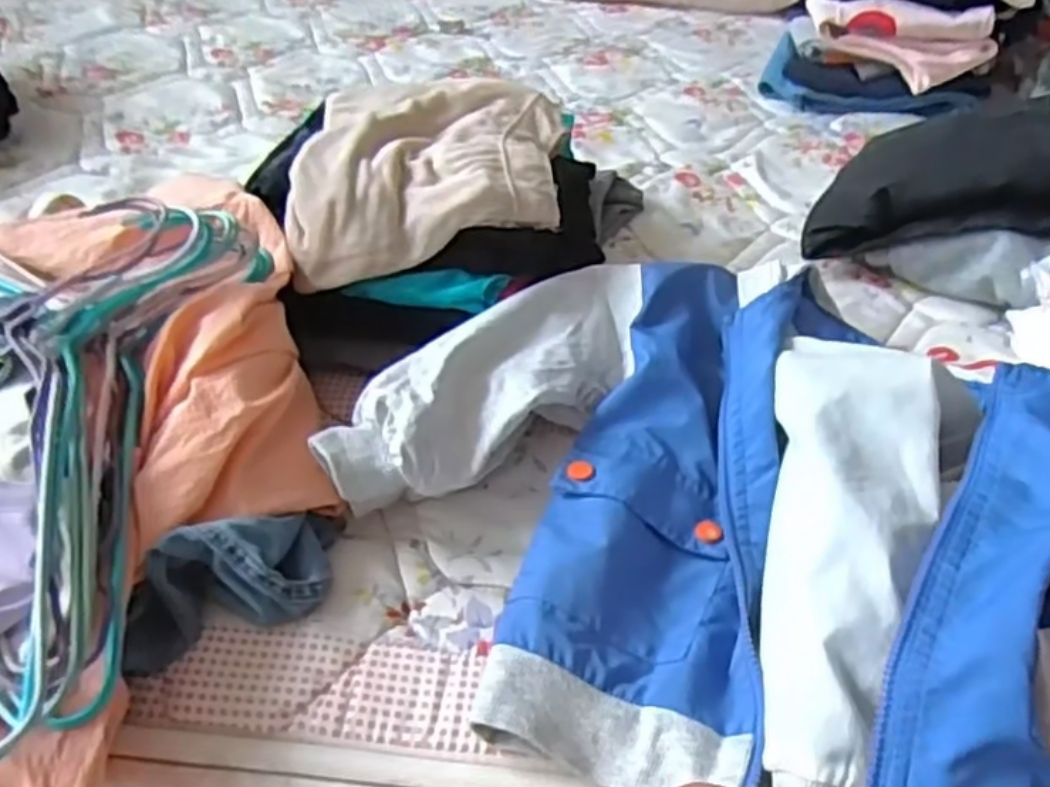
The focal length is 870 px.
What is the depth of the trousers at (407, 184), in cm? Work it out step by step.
Edge pixels: (287, 194), (567, 134)
Physical size ≈ 20.5 cm
Apparent size = sqrt((567 - 287)^2 + (194 - 134)^2) = 286 px
Depth = focal length * physical size / apparent size = 870 * 20.5 / 286 = 62.4 cm
